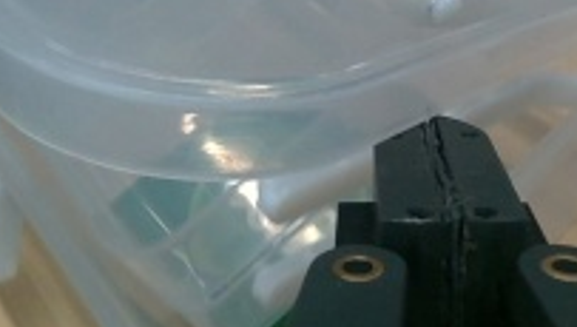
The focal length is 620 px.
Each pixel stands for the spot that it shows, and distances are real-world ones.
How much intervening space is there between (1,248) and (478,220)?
0.197 m

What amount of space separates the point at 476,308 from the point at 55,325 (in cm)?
23.7

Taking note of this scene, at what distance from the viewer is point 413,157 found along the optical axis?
0.336 feet

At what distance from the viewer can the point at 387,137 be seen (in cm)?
12.1

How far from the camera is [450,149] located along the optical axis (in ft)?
0.342

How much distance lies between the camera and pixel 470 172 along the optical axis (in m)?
0.092

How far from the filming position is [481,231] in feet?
0.257

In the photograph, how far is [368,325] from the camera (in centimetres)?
6.4

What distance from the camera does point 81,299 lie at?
28.0cm

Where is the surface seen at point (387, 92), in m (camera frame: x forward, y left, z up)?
(0.115, -0.019, 0.013)

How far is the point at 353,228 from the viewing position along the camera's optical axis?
3.59 inches

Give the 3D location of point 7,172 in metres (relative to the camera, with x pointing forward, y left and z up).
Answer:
(0.234, 0.098, -0.002)

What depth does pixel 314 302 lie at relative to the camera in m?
0.068

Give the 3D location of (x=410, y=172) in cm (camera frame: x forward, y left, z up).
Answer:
(9.4, -1.9, -0.1)
